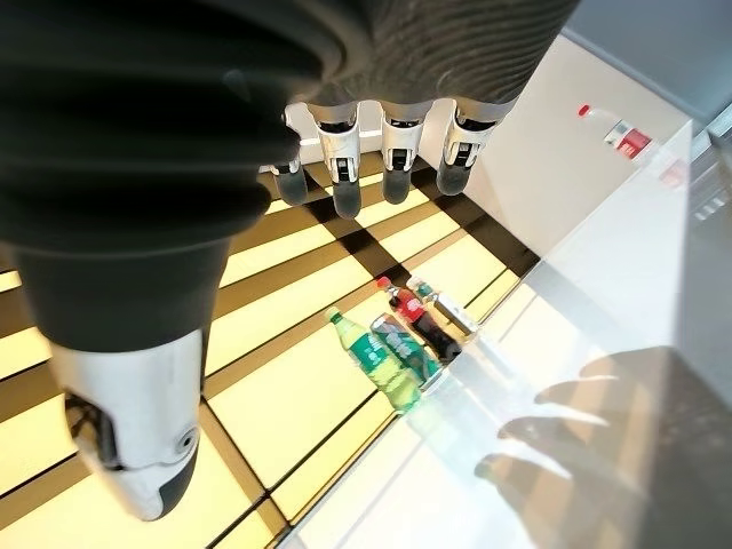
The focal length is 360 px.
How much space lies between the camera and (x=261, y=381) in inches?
26.98

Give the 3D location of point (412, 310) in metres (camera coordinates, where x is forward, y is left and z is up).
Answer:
(0.740, -0.130, -0.037)

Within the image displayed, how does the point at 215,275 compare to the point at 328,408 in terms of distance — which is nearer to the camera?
the point at 215,275

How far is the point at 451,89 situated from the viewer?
91 mm

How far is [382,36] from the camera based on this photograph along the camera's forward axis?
0.07m

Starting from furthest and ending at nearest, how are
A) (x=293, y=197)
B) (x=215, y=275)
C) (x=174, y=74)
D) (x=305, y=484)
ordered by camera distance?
1. (x=305, y=484)
2. (x=293, y=197)
3. (x=215, y=275)
4. (x=174, y=74)

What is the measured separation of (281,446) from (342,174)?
0.56 metres

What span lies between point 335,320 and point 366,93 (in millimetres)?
588

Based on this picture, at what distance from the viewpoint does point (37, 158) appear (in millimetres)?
46

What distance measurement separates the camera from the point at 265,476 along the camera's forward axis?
58.4 centimetres

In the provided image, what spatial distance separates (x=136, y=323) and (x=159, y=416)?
0.02 m

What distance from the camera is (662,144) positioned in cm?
91.0

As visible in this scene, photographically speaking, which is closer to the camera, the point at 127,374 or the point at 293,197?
the point at 127,374

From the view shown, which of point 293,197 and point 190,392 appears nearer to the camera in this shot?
point 190,392

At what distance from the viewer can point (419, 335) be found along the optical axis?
28.10 inches

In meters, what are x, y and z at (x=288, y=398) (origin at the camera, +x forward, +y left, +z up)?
(0.681, 0.113, -0.200)

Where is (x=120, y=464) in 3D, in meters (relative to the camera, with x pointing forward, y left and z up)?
(0.072, 0.045, -0.034)

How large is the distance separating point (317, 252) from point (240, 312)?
29.4 centimetres

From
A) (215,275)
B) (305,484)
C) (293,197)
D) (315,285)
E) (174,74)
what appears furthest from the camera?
(315,285)

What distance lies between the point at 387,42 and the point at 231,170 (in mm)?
41

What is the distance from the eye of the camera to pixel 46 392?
0.56m

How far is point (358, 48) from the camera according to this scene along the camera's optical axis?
6.9 cm
